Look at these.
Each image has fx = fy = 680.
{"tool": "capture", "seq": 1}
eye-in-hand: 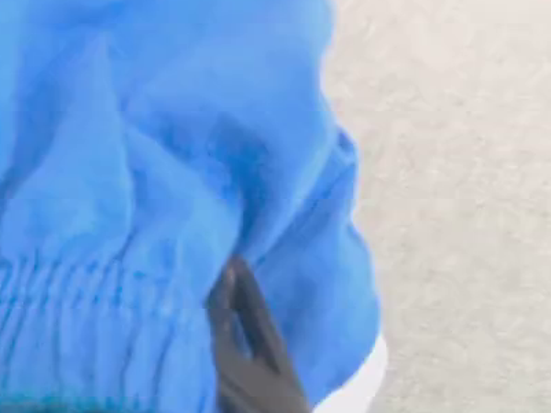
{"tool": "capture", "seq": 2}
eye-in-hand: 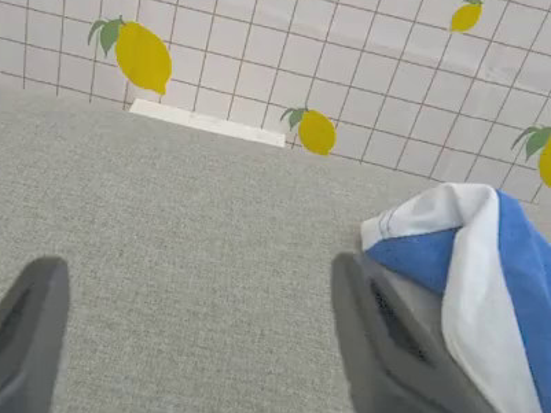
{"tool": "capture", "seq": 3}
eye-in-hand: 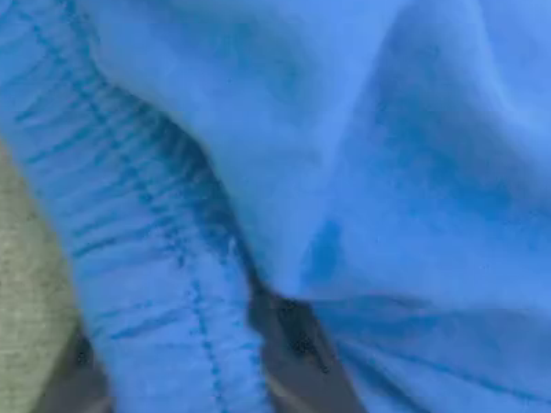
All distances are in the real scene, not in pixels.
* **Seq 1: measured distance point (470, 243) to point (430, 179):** 2.7 centimetres
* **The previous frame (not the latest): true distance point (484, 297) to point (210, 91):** 68.9 centimetres
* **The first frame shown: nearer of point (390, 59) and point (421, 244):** point (421, 244)
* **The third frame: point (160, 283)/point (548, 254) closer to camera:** point (160, 283)
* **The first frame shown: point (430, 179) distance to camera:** 25.2 centimetres
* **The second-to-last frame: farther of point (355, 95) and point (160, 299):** point (355, 95)
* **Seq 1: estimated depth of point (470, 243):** 24.4 centimetres
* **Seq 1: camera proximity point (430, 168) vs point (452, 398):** point (452, 398)
